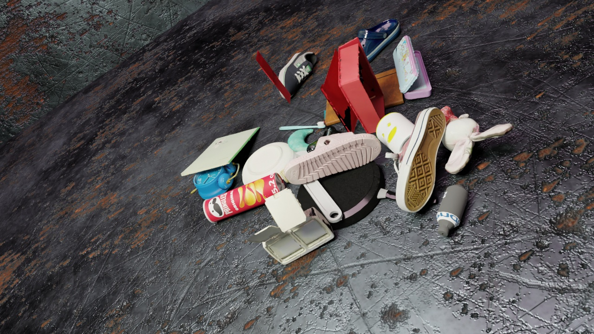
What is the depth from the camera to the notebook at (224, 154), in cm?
135.6
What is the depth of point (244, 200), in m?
1.117
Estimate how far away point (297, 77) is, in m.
1.434
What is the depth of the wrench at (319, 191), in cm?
104.2
